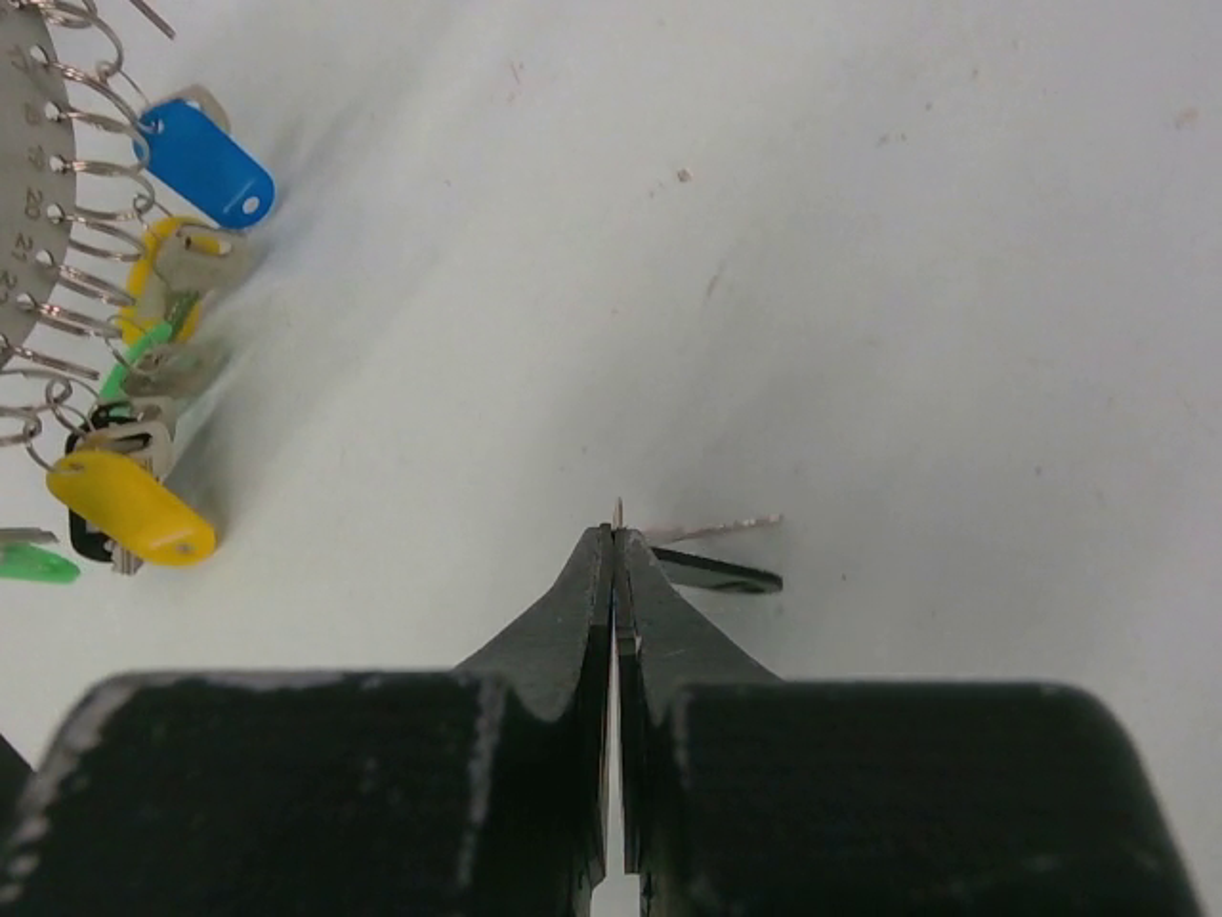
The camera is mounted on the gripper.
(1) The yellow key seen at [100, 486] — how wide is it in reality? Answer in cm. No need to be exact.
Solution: 2
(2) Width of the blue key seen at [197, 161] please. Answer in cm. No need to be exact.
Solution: 2
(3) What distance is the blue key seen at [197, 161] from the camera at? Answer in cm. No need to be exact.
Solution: 21
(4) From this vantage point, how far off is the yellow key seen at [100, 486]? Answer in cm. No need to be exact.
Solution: 19
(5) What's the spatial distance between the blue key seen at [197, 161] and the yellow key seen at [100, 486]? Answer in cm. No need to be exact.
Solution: 10
